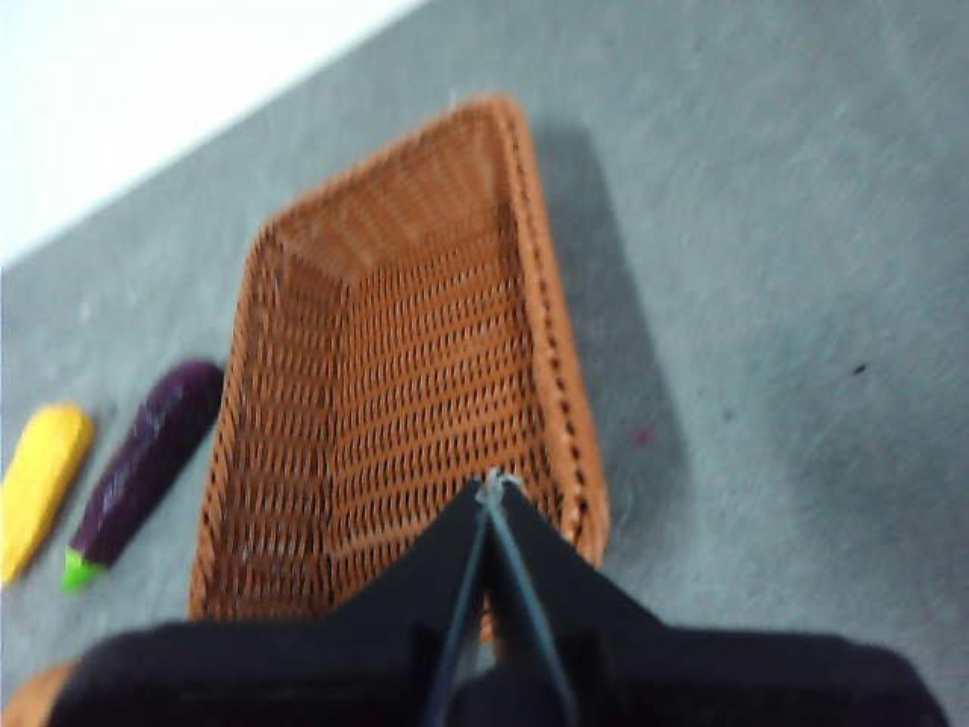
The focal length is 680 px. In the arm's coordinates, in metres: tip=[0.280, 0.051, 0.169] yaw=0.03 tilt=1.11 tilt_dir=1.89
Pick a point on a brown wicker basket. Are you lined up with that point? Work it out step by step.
Brown wicker basket: at (400, 393)
Going straight down, the gripper lands at: (715, 678)
Error right in the picture ≈ -0.132 m
Error up in the picture ≈ 0.149 m
Picture right, in the arm's axes = (cos(yaw), sin(yaw)) = (cos(0.03), sin(0.03)) = (1.000, 0.030)
Picture up, in the arm's axes = (-sin(yaw), cos(yaw)) = (-0.030, 1.000)
Move = error right × picture right + error up × picture up = -0.132 × (1.000, 0.030) + 0.149 × (-0.030, 1.000) = (-0.136, 0.145) m
New position = tip + move = (0.280, 0.051) + (-0.136, 0.145) = (0.144, 0.196) m
Length of the move = √((-0.136)² + 0.145²) = 0.199 m
Lined up (within 0.02 m)? 0.199 ≥ 0.02, so no
